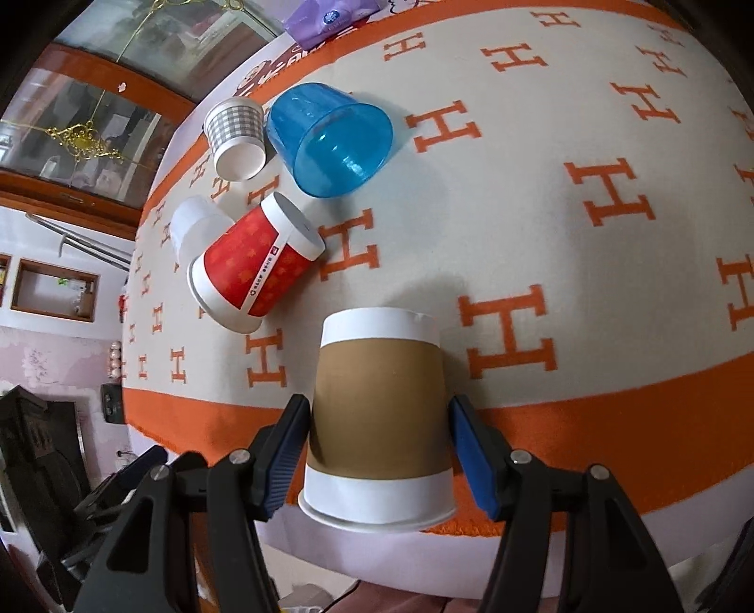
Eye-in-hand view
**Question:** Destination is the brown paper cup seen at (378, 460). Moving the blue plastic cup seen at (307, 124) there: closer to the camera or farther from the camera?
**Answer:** closer

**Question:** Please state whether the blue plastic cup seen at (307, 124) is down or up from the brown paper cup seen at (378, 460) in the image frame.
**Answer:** up

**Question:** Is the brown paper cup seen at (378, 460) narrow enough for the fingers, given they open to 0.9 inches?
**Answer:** No

